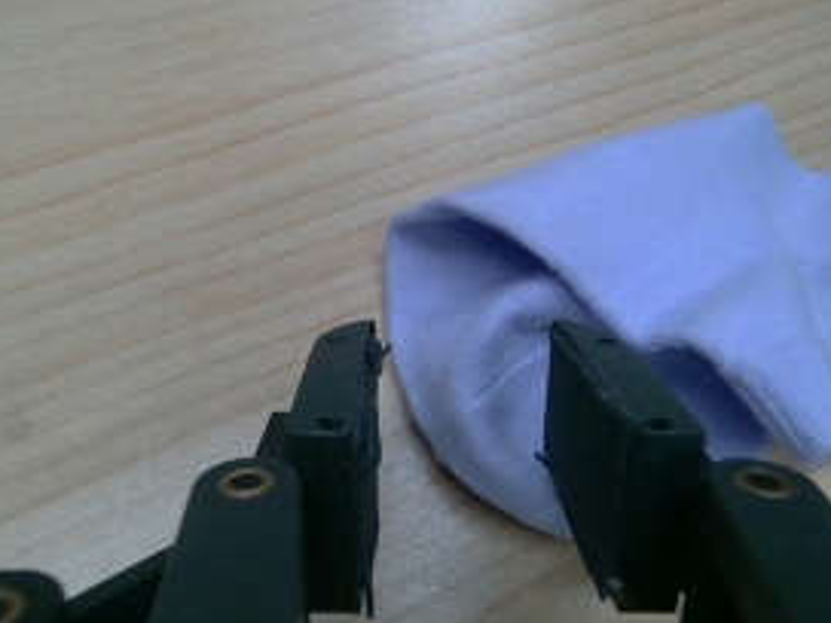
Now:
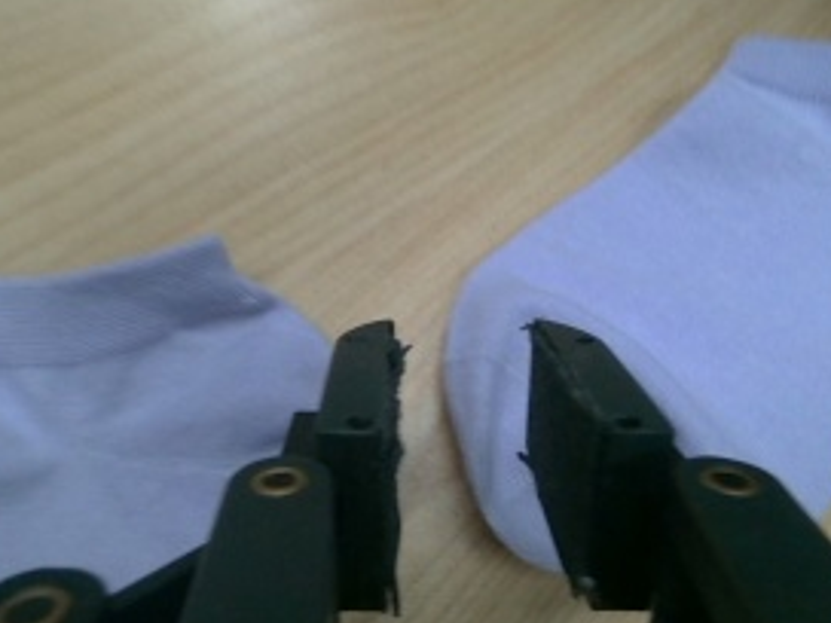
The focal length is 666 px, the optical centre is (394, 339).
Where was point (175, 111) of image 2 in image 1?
[745, 32]
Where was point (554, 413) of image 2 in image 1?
on the gripper
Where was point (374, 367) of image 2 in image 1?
on the gripper
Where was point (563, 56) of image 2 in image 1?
out of view
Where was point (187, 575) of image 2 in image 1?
on the gripper
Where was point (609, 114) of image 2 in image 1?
out of view
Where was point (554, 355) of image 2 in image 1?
on the gripper
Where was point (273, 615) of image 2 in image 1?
on the gripper
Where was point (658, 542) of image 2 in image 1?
on the gripper
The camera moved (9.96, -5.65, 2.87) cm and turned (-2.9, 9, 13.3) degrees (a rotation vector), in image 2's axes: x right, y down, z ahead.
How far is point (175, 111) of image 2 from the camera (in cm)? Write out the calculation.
Match in image 1: (745, 32)
Lens distortion: small
With the camera's turn undone = (745, 32) rotated by (2.9, -9, -13.3) degrees = (550, -49)
Parallax in x = 550 - 175 = 375 px
Pixels from centre = 550 - 394 = 156 px
Depth = (focal length * move right - pixels from centre * move ahead) / parallax = (666 * 9.96 - 156 * 2.87) / 375 = (6633.36 - 447.72) / 375 = 6185.64 / 375 = 16.5 cm
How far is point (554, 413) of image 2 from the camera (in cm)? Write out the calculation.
Match in image 1: it moves with the camera, so can't triangulate
Depth ~ 8.6 cm
